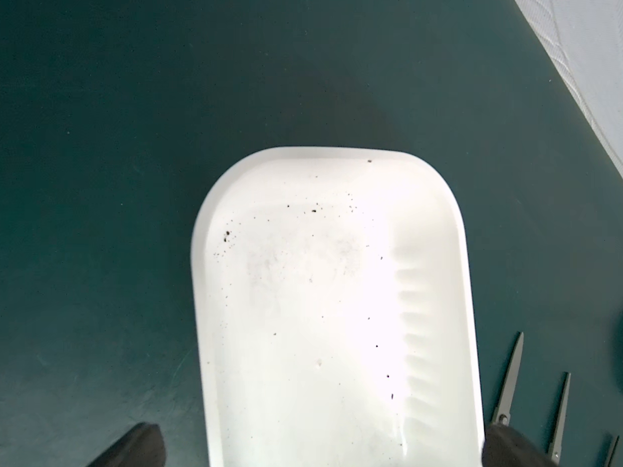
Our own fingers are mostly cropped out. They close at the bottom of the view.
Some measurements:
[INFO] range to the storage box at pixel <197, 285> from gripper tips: 8.6 cm
